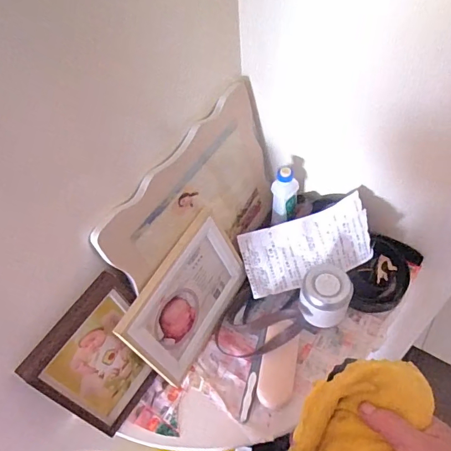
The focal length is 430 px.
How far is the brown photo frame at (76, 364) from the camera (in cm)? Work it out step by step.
Endpoints: (126, 286), (35, 389)
Physical size ~ 18.1 cm
Apparent size = sqrt((126 - 35)**2 + (389 - 286)**2) = 137 px
Distance from the camera = focal length * physical size / apparent size = 430 * 18.1 / 137 = 56.8 cm
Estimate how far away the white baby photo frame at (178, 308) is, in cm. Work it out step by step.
Endpoints: (229, 238), (140, 358)
Physical size ~ 21.6 cm
Apparent size = sqrt((229 - 140)**2 + (358 - 238)**2) = 149 px
Distance from the camera = focal length * physical size / apparent size = 430 * 21.6 / 149 = 62.3 cm
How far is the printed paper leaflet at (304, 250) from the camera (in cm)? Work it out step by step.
Endpoints: (246, 271), (368, 224)
Physical size ~ 20.6 cm
Apparent size = sqrt((368 - 246)**2 + (271 - 224)**2) = 131 px
Distance from the camera = focal length * physical size / apparent size = 430 * 20.6 / 131 = 67.6 cm
